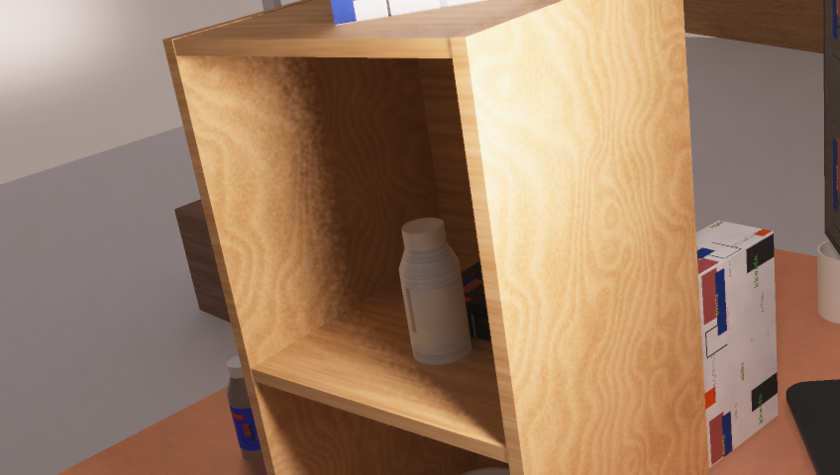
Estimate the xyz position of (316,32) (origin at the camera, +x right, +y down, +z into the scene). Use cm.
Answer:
(-6.2, -12.4, 60.5)

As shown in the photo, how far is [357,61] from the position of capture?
80.2cm

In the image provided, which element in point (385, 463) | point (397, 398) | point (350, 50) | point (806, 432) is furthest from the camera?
point (806, 432)

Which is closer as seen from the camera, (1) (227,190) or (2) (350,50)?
(2) (350,50)

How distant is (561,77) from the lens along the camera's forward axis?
0.581 meters

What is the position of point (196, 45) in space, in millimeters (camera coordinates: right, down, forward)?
(-146, -126, 653)

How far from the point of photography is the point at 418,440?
3.031 ft

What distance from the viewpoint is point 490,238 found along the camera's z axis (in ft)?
1.804

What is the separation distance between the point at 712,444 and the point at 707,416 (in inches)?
1.41

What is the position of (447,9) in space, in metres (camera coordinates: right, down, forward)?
(0.017, -0.139, 0.611)

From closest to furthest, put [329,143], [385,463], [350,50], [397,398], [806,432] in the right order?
[350,50], [397,398], [329,143], [385,463], [806,432]

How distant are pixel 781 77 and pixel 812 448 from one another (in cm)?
426.2

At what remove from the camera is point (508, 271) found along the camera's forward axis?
1.852ft

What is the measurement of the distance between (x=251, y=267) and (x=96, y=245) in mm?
3506

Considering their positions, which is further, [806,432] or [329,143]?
[806,432]

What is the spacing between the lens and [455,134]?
2.828 ft

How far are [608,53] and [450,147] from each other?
0.887ft

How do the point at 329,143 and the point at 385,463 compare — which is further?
the point at 385,463

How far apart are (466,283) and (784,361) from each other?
0.549 m

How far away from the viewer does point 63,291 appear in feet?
11.865

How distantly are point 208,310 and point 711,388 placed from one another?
2.452 metres

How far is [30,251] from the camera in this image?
4.102 meters

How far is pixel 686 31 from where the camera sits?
244.04 inches
